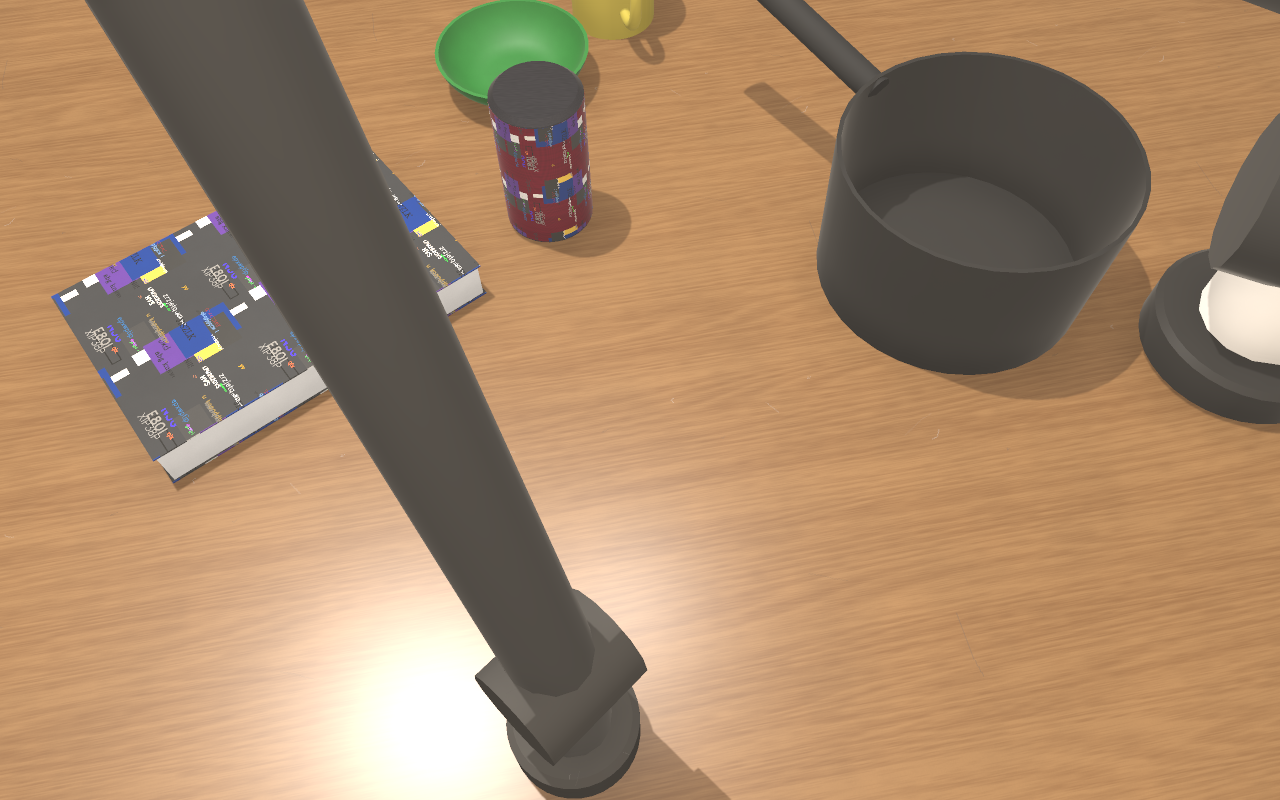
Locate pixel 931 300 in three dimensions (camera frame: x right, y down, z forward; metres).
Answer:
(0.186, -0.063, 0.627)

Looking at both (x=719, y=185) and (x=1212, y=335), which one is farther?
(x=719, y=185)

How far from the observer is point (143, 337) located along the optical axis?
67.2cm

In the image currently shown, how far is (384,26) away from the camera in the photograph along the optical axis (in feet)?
2.928

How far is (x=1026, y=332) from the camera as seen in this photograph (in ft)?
2.122

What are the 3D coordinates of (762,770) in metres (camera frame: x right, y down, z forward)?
(0.068, 0.206, 0.548)

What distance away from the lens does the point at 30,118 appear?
834 millimetres

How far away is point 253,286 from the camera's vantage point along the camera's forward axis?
694 mm

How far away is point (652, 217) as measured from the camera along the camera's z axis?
30.18 inches

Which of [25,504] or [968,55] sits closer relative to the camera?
[25,504]

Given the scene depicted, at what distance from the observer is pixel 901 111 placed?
28.48 inches

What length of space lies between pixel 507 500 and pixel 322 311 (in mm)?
108

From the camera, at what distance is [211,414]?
0.638 metres

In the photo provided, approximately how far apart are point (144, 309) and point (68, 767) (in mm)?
301

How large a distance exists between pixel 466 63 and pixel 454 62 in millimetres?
13

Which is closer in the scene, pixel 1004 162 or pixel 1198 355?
pixel 1198 355

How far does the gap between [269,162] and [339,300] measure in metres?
0.043
